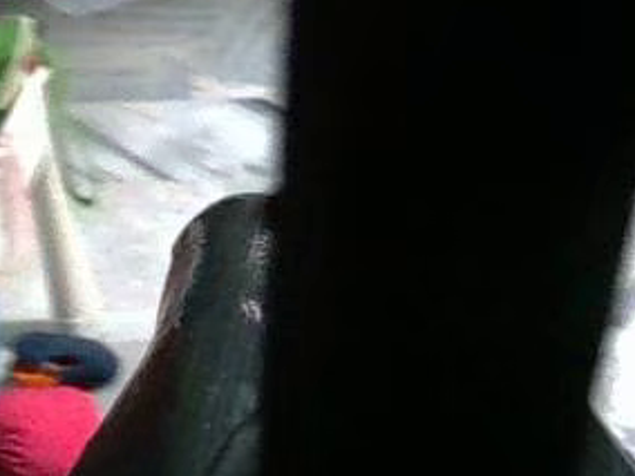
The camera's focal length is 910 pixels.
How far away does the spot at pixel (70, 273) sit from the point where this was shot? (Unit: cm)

Depth: 115.0 centimetres.

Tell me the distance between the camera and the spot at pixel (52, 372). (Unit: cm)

Approximately 112.4 centimetres.

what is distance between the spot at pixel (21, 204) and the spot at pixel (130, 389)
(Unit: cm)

I get 89.6 centimetres.

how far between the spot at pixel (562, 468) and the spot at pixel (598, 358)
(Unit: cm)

Around 0.7 centimetres, point to point.

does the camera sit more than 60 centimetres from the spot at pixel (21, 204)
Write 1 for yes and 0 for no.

1

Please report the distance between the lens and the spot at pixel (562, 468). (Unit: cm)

Somewhere near 5.8 centimetres.

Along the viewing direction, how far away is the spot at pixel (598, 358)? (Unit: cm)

5.9 centimetres, roughly.

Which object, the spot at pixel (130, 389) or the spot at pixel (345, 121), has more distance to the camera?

The spot at pixel (130, 389), by depth.

